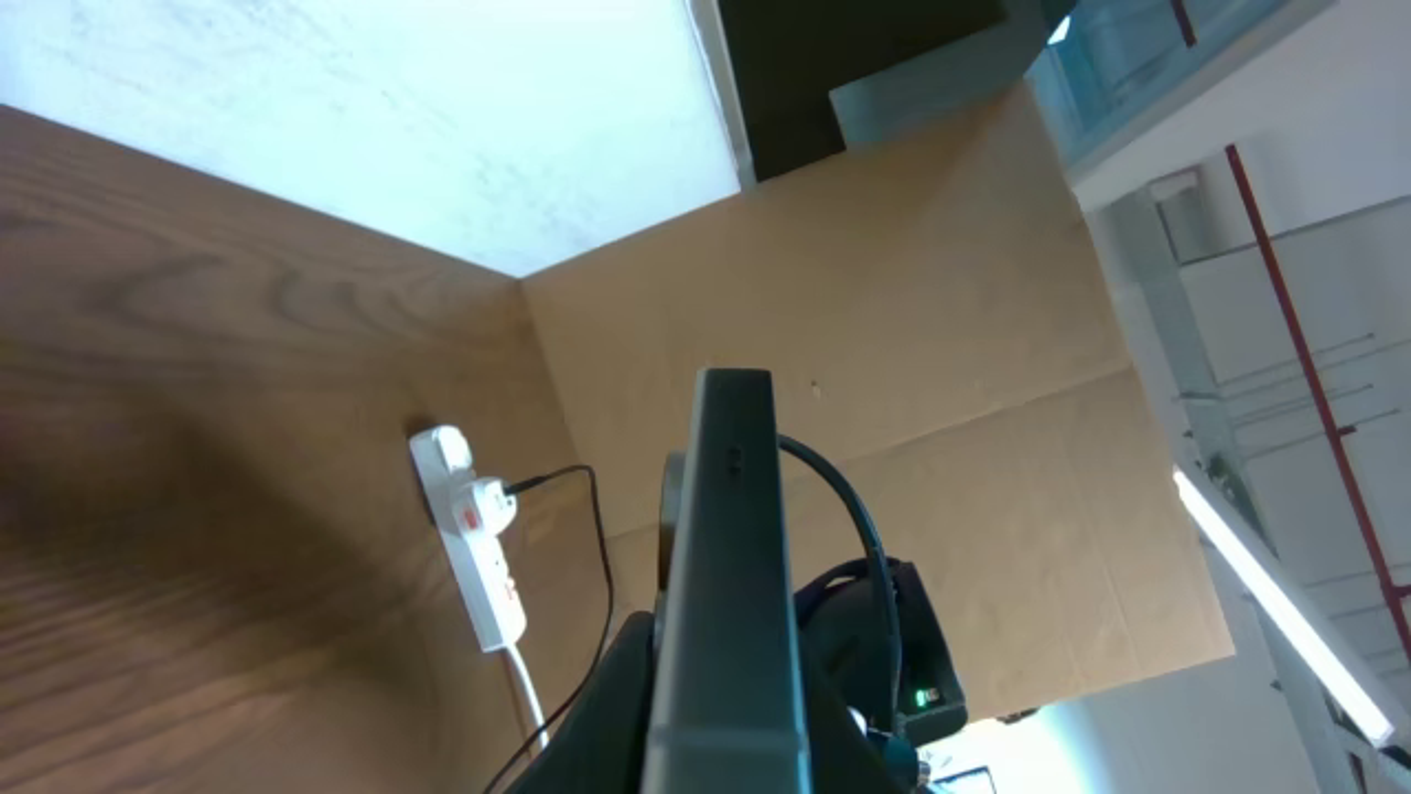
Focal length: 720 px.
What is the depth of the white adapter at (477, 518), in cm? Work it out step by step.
Actual span ≈ 20.6 cm
Opposite edges: (443, 426), (521, 635)
Span in the image = sqrt((521 - 443)^2 + (635 - 426)^2) = 223 px
Distance from the camera = focal length * actual span / span in the image = 720 * 20.6 / 223 = 66.5 cm
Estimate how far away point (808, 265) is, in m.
1.006
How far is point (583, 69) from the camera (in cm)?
54.3
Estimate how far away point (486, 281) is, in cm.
93.8
